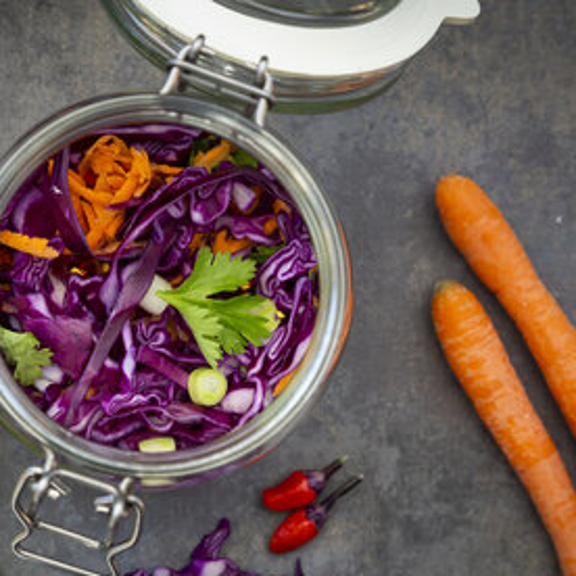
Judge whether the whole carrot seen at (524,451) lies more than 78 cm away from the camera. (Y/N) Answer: N
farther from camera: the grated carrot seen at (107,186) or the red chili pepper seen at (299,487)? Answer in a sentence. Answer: Given the grated carrot seen at (107,186) and the red chili pepper seen at (299,487), the farther one from the lens is the red chili pepper.
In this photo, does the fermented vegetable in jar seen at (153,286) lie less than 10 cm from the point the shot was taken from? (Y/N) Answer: N
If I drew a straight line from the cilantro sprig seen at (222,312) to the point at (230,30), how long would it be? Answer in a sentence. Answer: The distance separating the cilantro sprig seen at (222,312) and the point at (230,30) is roughly 7.9 cm.
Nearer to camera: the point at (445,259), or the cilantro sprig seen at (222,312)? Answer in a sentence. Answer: Between the cilantro sprig seen at (222,312) and the point at (445,259), the nearer to the camera turns out to be the cilantro sprig seen at (222,312).
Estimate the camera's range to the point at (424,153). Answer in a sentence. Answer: From where the picture was taken, the point at (424,153) is about 38.7 cm away.
